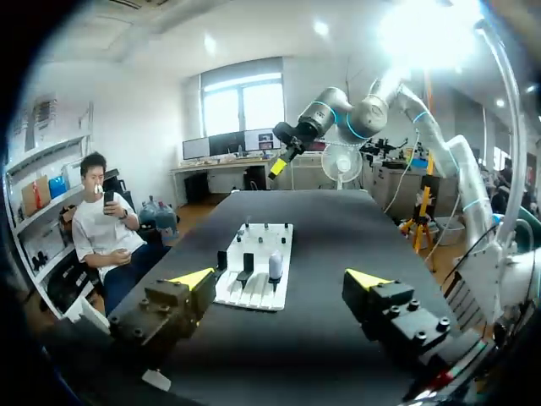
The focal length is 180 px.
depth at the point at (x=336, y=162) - 1.33 metres
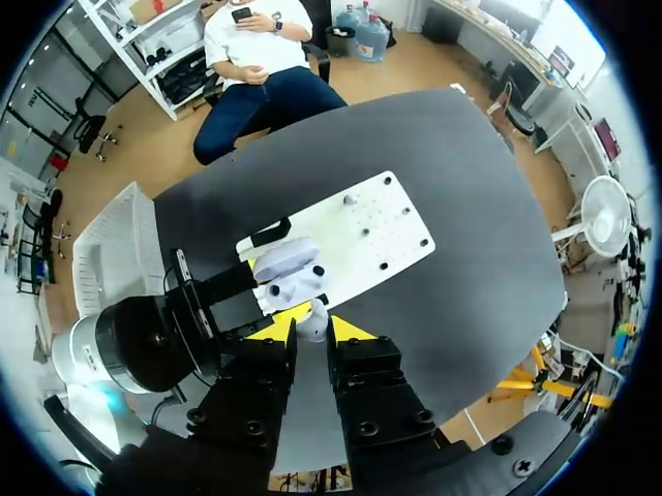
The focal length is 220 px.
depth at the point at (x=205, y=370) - 0.14 metres
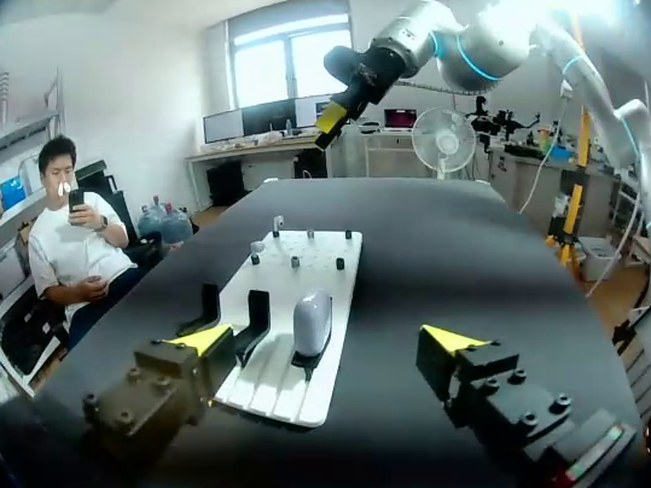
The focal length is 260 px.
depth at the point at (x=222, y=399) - 0.17 metres
